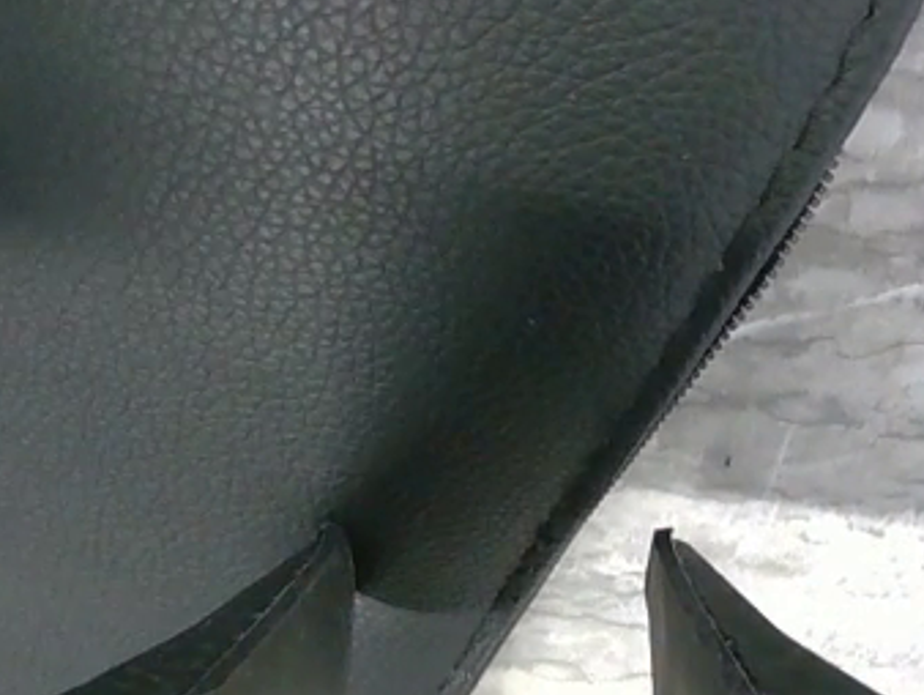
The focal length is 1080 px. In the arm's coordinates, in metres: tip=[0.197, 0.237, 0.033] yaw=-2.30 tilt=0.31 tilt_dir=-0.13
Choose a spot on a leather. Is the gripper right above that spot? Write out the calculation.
Leather: at (386, 119)
Where the gripper would land: (498, 559)
Gap right in the image ≈ -0.009 m
Gap up in the image ≈ 0.063 m
Image right, in the arm's axes = (cos(yaw), sin(yaw)) = (cos(-2.30), sin(-2.30)) = (-0.666, -0.746)
Image up, in the arm's axes = (-sin(yaw), cos(yaw)) = (0.746, -0.666)
Move = gap right × image right + gap up × image up = -0.009 × (-0.666, -0.746) + 0.063 × (0.746, -0.666) = (0.053, -0.035) m
Goal = tip + move = (0.197, 0.237) + (0.053, -0.035) = (0.250, 0.202) m
Length of the move = √(0.053² + (-0.035)²) = 0.064 m
Lined up (within 0.02 m)? 0.064 ≥ 0.02, so no
